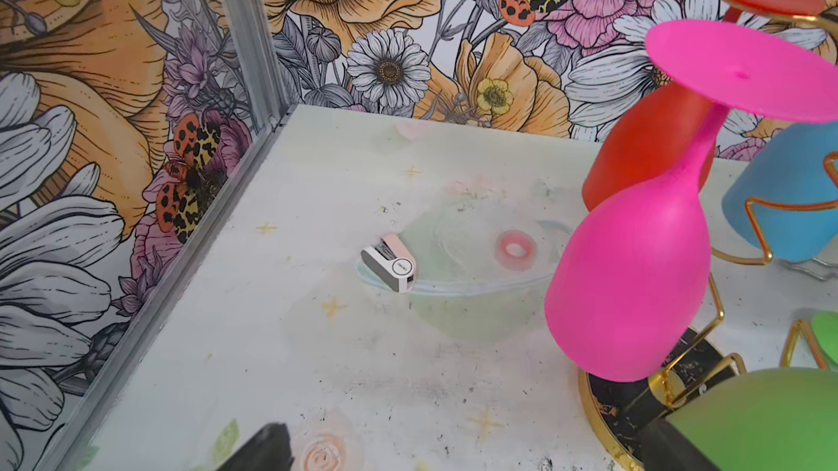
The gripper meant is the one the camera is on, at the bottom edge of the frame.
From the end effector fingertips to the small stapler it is 34 cm.
